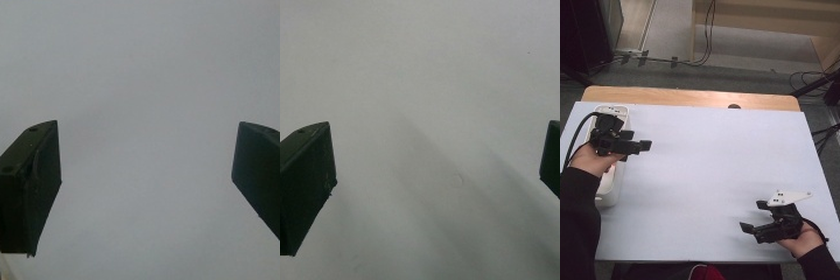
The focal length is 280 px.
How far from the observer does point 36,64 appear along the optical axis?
259 mm

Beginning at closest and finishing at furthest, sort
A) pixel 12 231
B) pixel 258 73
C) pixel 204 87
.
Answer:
pixel 12 231
pixel 204 87
pixel 258 73

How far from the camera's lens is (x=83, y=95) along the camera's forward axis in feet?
0.845

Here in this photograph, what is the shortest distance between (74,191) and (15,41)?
0.531 ft

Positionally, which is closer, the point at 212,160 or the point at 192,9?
the point at 212,160

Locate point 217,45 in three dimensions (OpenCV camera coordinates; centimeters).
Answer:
(9.2, -11.3, 33.8)

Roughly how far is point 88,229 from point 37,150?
144mm

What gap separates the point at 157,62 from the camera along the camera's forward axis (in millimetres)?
301

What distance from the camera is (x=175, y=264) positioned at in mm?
215

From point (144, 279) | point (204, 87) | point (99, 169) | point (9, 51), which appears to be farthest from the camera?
point (204, 87)

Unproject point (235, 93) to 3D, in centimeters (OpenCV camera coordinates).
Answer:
(10.4, -5.0, 31.1)

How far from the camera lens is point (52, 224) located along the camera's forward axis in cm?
20.3

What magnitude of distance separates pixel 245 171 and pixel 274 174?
1.7 centimetres

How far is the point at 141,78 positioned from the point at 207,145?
0.094 metres

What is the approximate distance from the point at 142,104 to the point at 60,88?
7.9cm

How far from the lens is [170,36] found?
32.3cm

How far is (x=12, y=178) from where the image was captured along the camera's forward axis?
0.066m

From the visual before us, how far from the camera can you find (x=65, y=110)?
0.246 meters

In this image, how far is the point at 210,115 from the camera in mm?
287

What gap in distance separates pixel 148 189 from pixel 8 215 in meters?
0.172

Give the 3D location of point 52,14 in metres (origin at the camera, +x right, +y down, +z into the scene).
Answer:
(-0.094, -0.135, 0.291)

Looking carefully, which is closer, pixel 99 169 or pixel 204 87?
pixel 99 169

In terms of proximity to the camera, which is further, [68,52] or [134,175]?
[68,52]
